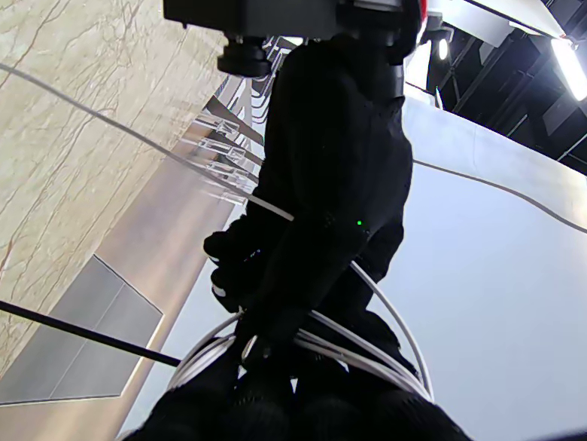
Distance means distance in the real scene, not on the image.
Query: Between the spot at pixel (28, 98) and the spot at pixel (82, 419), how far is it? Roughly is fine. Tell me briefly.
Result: Roughly 38 centimeters in a straight line.
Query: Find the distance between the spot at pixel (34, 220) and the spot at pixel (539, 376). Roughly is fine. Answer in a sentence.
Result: I get 88 centimeters.
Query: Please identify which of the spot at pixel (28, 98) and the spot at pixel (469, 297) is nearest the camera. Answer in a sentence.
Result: The spot at pixel (28, 98) is nearer.
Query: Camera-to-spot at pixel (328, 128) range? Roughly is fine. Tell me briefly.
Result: Maybe 16 centimeters.
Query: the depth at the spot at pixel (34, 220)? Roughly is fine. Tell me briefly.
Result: Close to 39 centimeters.
